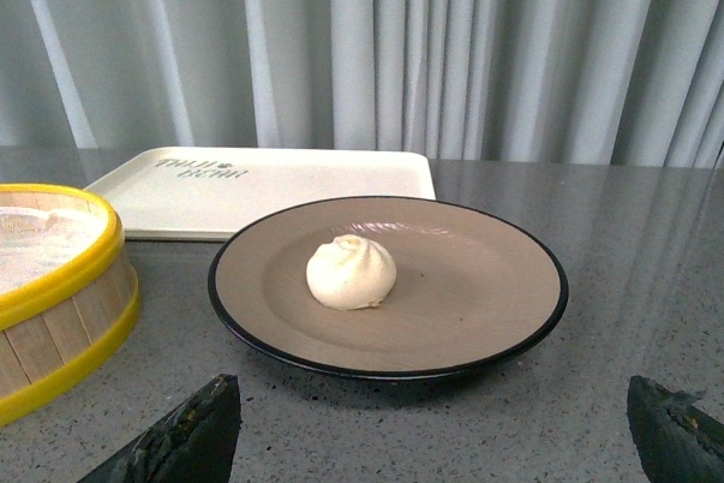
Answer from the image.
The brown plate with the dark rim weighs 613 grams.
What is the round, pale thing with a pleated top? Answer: It looks like a steamed bun.
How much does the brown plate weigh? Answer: The brown plate weighs 613 grams.
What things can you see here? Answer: Plate, bun, steamer-like container, cream tray, table, curtain
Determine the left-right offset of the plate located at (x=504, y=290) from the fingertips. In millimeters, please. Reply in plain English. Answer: Approximately 70 millimeters right.
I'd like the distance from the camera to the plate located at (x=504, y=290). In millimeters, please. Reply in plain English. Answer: The depth is 314 millimeters.
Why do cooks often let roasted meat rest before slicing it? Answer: To help it keep its juices
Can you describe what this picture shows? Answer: A pale bun sits on a brown plate with a dark rim on a speckled grey table, with a yellow-banded round container to the left, a cream tray behind and a grey curtain in the background.
